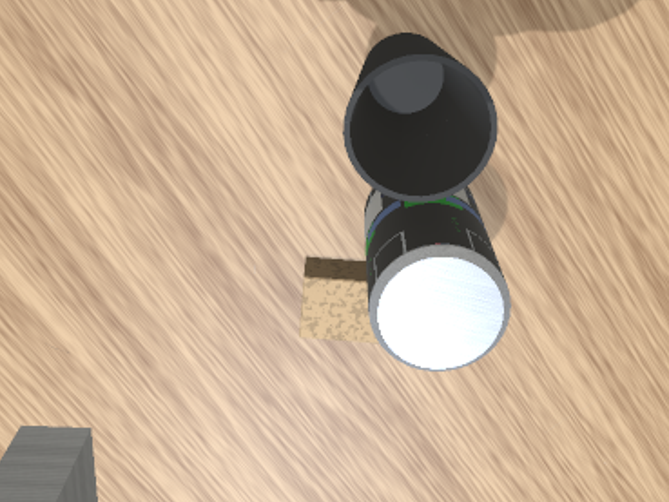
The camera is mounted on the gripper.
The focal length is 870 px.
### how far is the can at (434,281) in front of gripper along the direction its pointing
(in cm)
23.6 centimetres

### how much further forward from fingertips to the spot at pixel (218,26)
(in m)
0.358 metres

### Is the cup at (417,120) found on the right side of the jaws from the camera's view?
yep

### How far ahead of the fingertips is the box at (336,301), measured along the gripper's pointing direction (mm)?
328 millimetres

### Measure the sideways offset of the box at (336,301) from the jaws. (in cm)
2.5 centimetres to the left

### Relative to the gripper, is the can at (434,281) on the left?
nope

